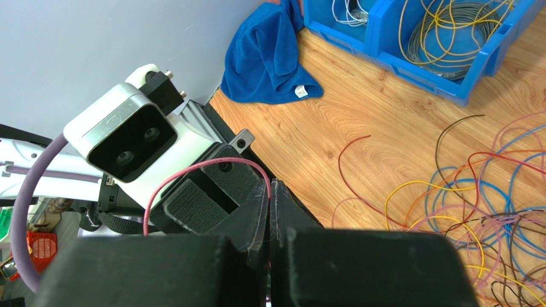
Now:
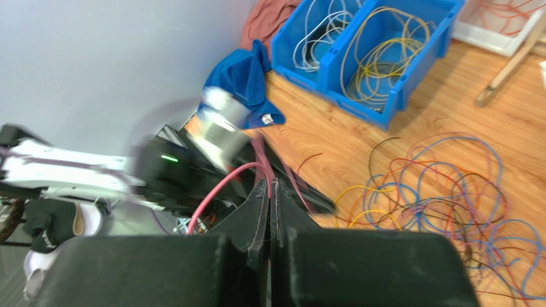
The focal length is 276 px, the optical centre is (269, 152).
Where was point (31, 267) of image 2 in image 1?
hidden
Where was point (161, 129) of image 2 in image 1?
[186, 105]
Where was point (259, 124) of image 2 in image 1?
[292, 98]
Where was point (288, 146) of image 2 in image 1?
[327, 126]
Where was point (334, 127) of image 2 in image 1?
[387, 101]
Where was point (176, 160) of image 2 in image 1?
moved
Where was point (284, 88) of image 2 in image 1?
[321, 50]
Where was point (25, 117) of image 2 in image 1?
[38, 104]
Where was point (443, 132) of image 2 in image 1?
out of view
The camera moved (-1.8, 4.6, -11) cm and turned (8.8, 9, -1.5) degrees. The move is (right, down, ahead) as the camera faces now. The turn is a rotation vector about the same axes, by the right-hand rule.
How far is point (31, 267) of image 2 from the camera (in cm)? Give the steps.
Same point in image 1: hidden, so can't triangulate
Depth ≈ 83.4 cm
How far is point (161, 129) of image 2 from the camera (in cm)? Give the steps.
Same point in image 1: (186, 105)
Lens distortion: small
Without the rotation = (186, 105) rotated by (-8.8, -9, 1.5) degrees = (138, 144)
Disparity in x = 138 - 161 = -23 px
Pixels from centre = 138 - 269 = -131 px
Depth = (focal length × move right - pixels from centre × move ahead) / disparity = (276 × (-1.8) - (-131) × (-11)) / (-23) = (-496.8 - 1441) / (-23) = -1937.8 / (-23) = 84.3 cm
